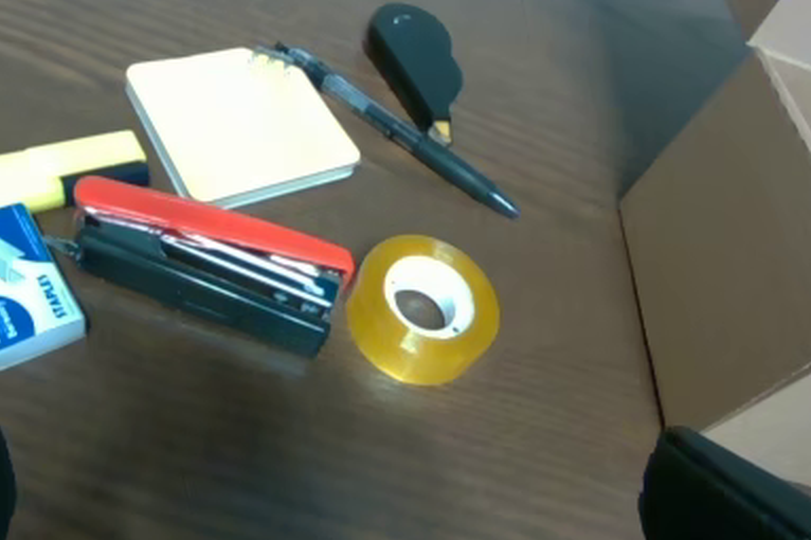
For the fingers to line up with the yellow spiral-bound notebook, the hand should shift three centimetres to the left.
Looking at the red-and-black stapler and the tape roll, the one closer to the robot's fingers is the red-and-black stapler.
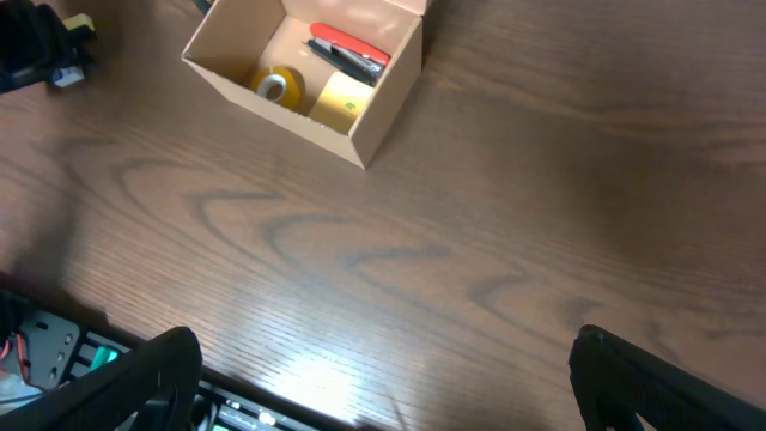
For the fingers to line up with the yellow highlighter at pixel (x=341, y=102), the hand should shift five centimetres to the left.
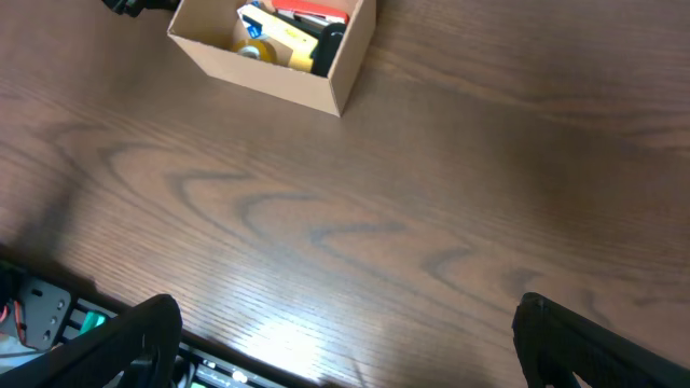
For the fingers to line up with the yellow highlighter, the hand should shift eight centimetres to the left.
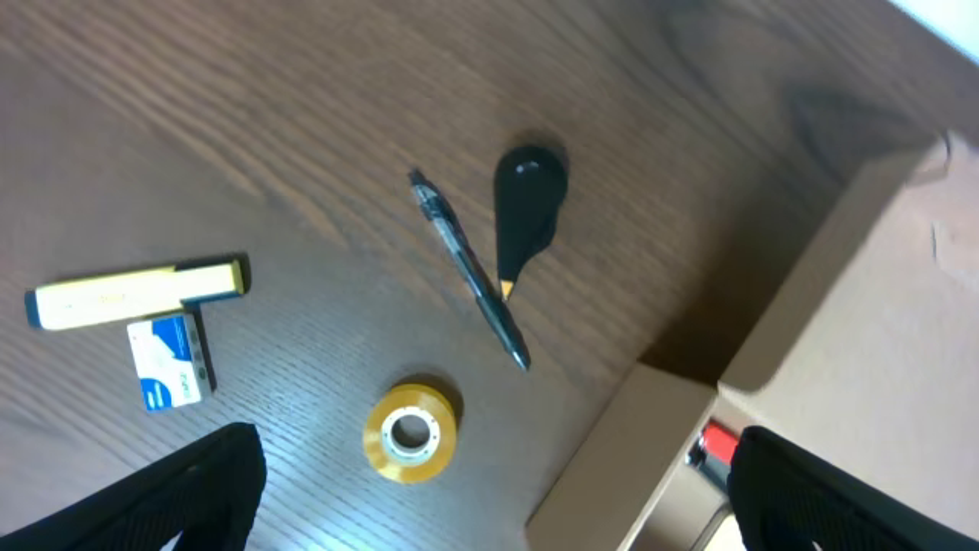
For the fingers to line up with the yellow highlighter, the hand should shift twenty centimetres to the left.
